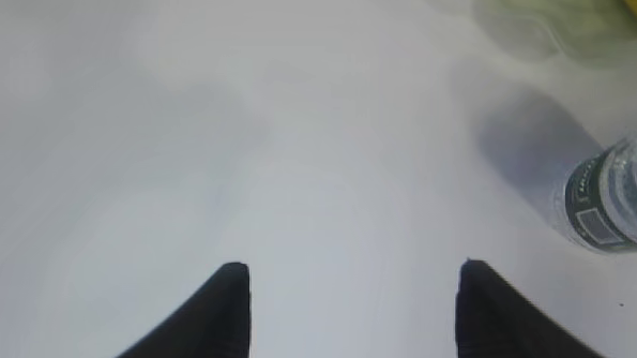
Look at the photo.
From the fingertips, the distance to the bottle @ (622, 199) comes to 18.3 cm.
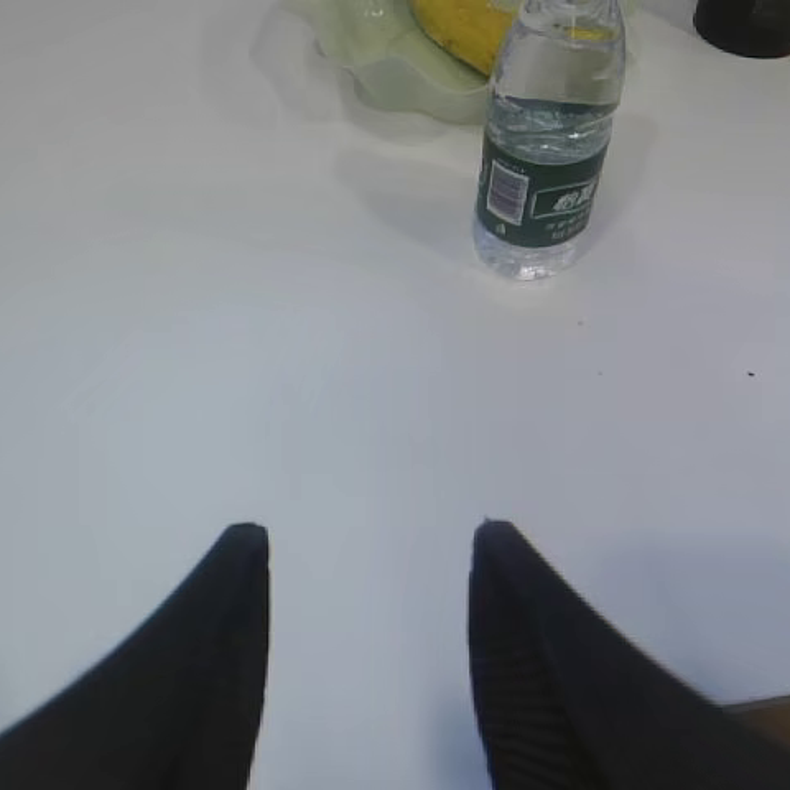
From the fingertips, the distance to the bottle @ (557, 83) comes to 28.5 cm.
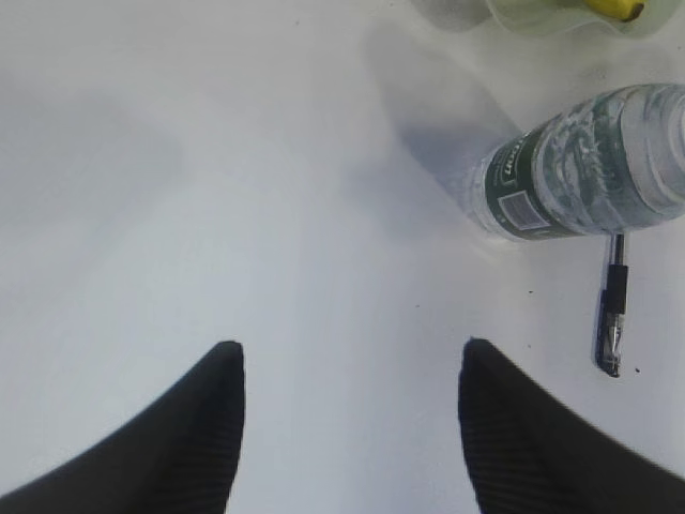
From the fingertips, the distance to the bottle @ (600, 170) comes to 14.3 cm.
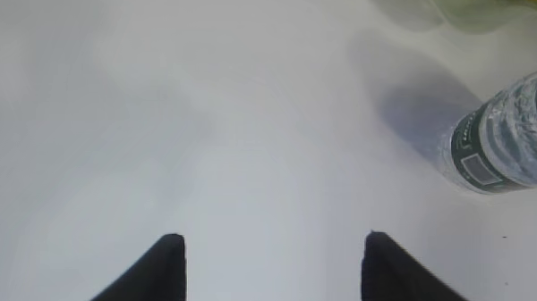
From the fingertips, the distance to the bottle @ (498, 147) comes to 17.3 cm.
